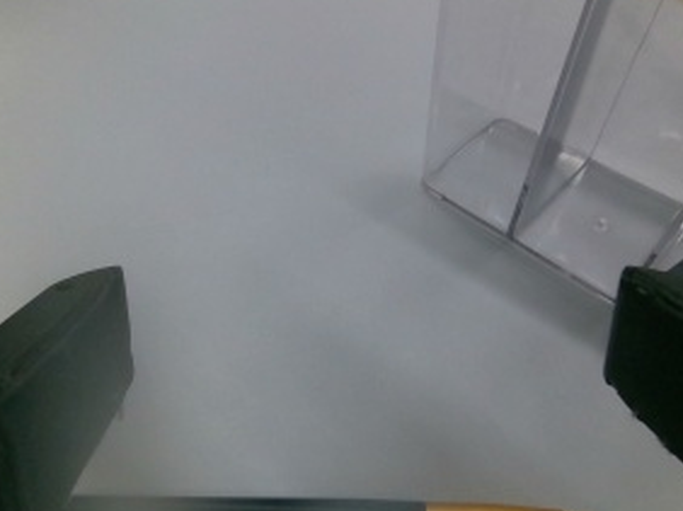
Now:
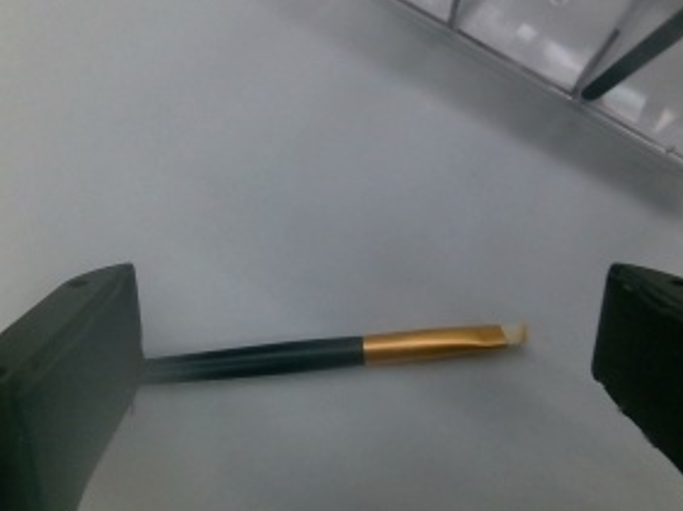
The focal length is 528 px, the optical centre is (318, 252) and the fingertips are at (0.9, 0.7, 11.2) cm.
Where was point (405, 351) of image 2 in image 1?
out of view
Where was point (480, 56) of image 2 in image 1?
[535, 264]
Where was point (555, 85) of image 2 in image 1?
[603, 294]
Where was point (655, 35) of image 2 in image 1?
out of view
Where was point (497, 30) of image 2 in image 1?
[549, 245]
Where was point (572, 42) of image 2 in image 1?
[614, 260]
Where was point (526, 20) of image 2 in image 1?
[572, 240]
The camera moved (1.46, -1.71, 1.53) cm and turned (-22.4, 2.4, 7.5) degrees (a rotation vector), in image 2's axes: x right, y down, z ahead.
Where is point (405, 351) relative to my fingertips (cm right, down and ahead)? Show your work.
Match in image 1: out of view, so can't triangulate
Estimated depth ≈ 13.3 cm
Right of the camera = (x - centre x) · depth / focal length = (405 - 318) · 13.3 / 528 = 2.2 cm
Down from the camera = (y - centre y) · depth / focal length = (351 - 252) · 13.3 / 528 = 2.5 cm
From the fingertips = (right, down, depth) - fingertips = (2.2, 2.5, 13.3) - (0.9, 0.7, 11.2) = (1.3, 1.8, 2.1) cm
Would closing now pinch that exact spot? no
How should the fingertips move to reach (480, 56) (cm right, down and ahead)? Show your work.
Match in image 1: (535, 264)
Lens distortion: small
With the camera's turn undone = (535, 264) rotated by (22.4, -2.4, -7.5) degrees = (511, 20)
Shift in y = 20 - 56 = -36 px
Pixels from centre = 20 - 252 = -232 px
Depth = (focal length · move down - pixels from centre · move ahead) / shift = (528 · (-1.71) - (-232) · 1.53) / (-36) = (-902.88 - (-354.96)) / (-36) = -547.92 / (-36) = 15.2 cm
Right of the camera = (x - centre x) · depth / focal length = (480 - 318) · 15.2 / 528 = 4.7 cm
Down from the camera = (y - centre y) · depth / focal length = (56 - 252) · 15.2 / 528 = -5.6 cm
From the fingertips = (right, down, depth) - fingertips = (4.7, -5.6, 15.2) - (0.9, 0.7, 11.2) = (3.8, -6.3, 4.0) cm
Would closing now pinch that exact spot? no
